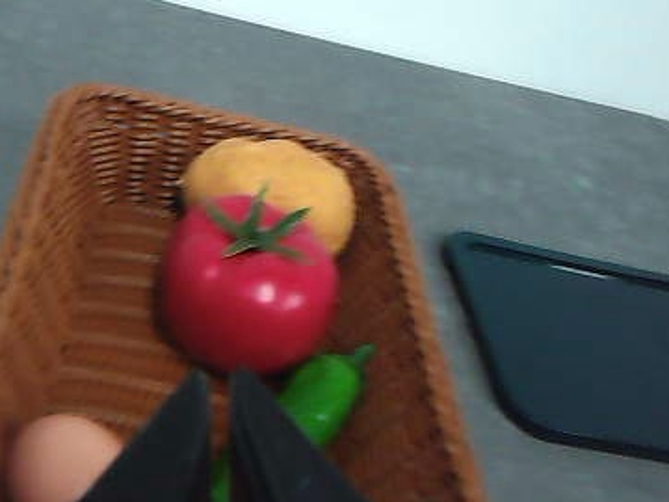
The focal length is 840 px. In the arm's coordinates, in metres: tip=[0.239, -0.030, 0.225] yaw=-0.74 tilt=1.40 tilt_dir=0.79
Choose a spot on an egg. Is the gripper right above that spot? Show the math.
Egg: at (60, 469)
Spot straight below the gripper: below the image
Offset right in the image ≈ -0.020 m
Offset up in the image ≈ 0.109 m
Image right, in the arm's axes = (cos(yaw), sin(yaw)) = (cos(-0.74), sin(-0.74)) = (0.738, -0.674)
Image up, in the arm's axes = (-sin(yaw), cos(yaw)) = (0.674, 0.738)
Move = offset right × image right + offset up × image up = -0.020 × (0.738, -0.674) + 0.109 × (0.674, 0.738) = (0.059, 0.094) m
Target = tip + move = (0.239, -0.030) + (0.059, 0.094) = (0.298, 0.064) m
Length of the move = √(0.059² + 0.094²) = 0.111 m
Lined up (within 0.02 m)? 0.111 ≥ 0.02, so no
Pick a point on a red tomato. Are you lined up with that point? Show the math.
Red tomato: at (249, 283)
Spot straight below the gripper: below the image
Offset right in the image ≈ 0.041 m
Offset up in the image ≈ 0.195 m
Image right, in the arm's axes = (cos(yaw), sin(yaw)) = (cos(-0.74), sin(-0.74)) = (0.738, -0.674)
Image up, in the arm's axes = (-sin(yaw), cos(yaw)) = (0.674, 0.738)
Move = offset right × image right + offset up × image up = 0.041 × (0.738, -0.674) + 0.195 × (0.674, 0.738) = (0.162, 0.116) m
Target = tip + move = (0.239, -0.030) + (0.162, 0.116) = (0.401, 0.086) m
Length of the move = √(0.162² + 0.116²) = 0.199 m
Lined up (within 0.02 m)? 0.199 ≥ 0.02, so no
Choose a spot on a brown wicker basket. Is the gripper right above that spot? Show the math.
Brown wicker basket: at (75, 283)
Spot straight below the gripper: below the image
Offset right in the image ≈ -0.031 m
Offset up in the image ≈ 0.240 m
Image right, in the arm's axes = (cos(yaw), sin(yaw)) = (cos(-0.74), sin(-0.74)) = (0.738, -0.674)
Image up, in the arm's axes = (-sin(yaw), cos(yaw)) = (0.674, 0.738)
Move = offset right × image right + offset up × image up = -0.031 × (0.738, -0.674) + 0.240 × (0.674, 0.738) = (0.139, 0.198) m
Target = tip + move = (0.239, -0.030) + (0.139, 0.198) = (0.378, 0.168) m
Length of the move = √(0.139² + 0.198²) = 0.242 m
Lined up (within 0.02 m)? 0.242 ≥ 0.02, so no
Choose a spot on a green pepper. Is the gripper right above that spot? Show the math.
Green pepper: at (316, 398)
Spot straight below the gripper: below the image
Offset right in the image ≈ 0.079 m
Offset up in the image ≈ 0.171 m
Image right, in the arm's axes = (cos(yaw), sin(yaw)) = (cos(-0.74), sin(-0.74)) = (0.738, -0.674)
Image up, in the arm's axes = (-sin(yaw), cos(yaw)) = (0.674, 0.738)
Move = offset right × image right + offset up × image up = 0.079 × (0.738, -0.674) + 0.171 × (0.674, 0.738) = (0.174, 0.073) m
Target = tip + move = (0.239, -0.030) + (0.174, 0.073) = (0.413, 0.043) m
Length of the move = √(0.174² + 0.073²) = 0.189 m
Lined up (within 0.02 m)? 0.189 ≥ 0.02, so no
